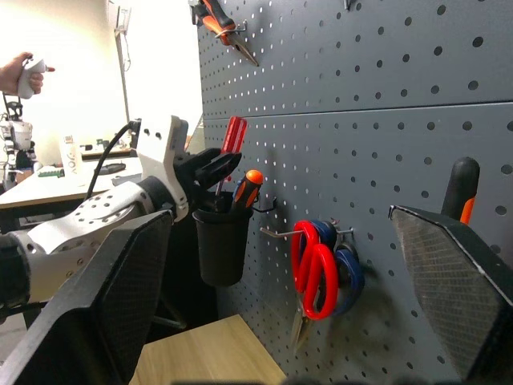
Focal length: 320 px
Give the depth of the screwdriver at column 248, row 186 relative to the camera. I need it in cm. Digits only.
37.7
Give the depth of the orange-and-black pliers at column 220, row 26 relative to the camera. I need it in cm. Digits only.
42.1
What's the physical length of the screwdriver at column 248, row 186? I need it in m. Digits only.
0.057
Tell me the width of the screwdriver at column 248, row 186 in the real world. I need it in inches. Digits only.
1.1
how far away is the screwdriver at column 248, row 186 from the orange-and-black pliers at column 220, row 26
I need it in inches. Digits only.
8.9
